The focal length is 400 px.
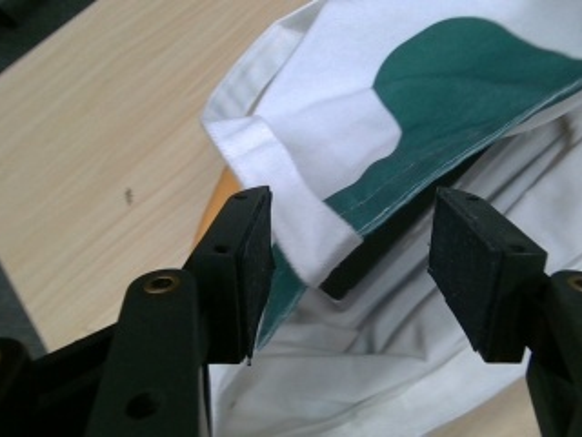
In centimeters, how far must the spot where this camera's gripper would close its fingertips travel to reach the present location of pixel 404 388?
12.6

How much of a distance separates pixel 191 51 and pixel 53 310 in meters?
0.24

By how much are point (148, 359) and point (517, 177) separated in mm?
248

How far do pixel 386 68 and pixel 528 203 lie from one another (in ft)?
0.39

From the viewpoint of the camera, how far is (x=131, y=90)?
0.37 m

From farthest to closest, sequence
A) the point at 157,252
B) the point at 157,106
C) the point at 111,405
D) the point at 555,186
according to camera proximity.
1. the point at 157,106
2. the point at 157,252
3. the point at 555,186
4. the point at 111,405

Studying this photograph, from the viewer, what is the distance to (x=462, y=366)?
19.4cm

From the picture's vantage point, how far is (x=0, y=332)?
107.3cm

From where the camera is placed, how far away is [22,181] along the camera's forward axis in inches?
14.24

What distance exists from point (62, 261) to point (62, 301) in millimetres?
32

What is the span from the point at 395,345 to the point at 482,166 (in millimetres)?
138

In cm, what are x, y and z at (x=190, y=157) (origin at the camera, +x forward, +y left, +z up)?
(32.7, 8.0, 4.9)

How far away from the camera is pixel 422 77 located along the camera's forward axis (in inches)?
8.25

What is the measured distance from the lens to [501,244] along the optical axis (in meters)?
0.07

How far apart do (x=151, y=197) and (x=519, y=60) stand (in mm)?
271

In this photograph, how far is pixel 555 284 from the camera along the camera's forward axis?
2.64 inches

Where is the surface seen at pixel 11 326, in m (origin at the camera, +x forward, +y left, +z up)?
(1.071, 0.708, -0.276)

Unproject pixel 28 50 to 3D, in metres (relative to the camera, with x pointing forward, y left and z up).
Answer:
(1.378, 0.861, 0.555)

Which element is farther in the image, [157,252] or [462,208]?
[157,252]

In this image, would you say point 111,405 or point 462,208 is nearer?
point 111,405

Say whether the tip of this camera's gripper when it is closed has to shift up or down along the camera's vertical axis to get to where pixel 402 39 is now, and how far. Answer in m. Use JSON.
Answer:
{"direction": "up", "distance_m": 0.108}

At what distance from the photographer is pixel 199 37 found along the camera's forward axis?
0.37 meters

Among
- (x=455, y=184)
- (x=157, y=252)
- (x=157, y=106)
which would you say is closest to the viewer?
(x=455, y=184)

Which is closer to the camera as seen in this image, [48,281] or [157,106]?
[48,281]

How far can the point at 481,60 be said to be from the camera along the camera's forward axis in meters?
0.21

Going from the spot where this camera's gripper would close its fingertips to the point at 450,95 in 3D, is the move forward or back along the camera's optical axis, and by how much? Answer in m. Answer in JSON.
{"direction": "forward", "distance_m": 0.086}

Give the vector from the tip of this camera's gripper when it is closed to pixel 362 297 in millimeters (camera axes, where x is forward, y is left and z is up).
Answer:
(140, -26, -49)
